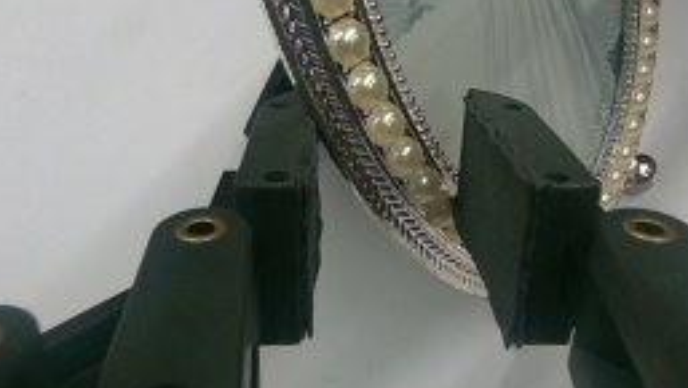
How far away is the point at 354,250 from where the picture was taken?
0.18 metres

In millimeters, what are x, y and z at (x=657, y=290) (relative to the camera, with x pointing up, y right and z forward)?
(-11, 35, 65)

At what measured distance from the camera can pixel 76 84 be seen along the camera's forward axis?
0.804ft

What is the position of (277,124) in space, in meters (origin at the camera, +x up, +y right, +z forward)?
(0.012, -0.011, 0.096)

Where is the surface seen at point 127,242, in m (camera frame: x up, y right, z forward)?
(-0.016, -0.072, 0.194)

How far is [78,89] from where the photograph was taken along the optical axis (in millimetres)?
243

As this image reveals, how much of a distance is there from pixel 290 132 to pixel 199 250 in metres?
0.03

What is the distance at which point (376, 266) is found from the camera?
18.0 cm

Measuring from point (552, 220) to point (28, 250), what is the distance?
0.18 metres

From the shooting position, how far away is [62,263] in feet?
0.63

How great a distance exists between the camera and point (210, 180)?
0.21 meters

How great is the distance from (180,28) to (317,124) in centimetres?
18.9

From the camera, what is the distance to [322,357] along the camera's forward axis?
165 millimetres

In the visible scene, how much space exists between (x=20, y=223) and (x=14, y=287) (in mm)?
26

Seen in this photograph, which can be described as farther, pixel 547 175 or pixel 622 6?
pixel 622 6

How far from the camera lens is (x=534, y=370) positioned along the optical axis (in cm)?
15.6

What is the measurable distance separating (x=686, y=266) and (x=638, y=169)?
12.0 centimetres

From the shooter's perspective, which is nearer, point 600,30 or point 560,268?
point 560,268

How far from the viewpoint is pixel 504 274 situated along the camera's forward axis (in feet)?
0.28

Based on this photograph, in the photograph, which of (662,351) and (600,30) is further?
(600,30)

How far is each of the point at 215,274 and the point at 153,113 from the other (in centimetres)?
17.6

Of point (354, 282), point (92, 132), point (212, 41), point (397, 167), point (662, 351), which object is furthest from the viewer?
point (212, 41)

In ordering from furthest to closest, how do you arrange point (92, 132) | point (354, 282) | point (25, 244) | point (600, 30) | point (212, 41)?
point (212, 41) → point (92, 132) → point (25, 244) → point (354, 282) → point (600, 30)
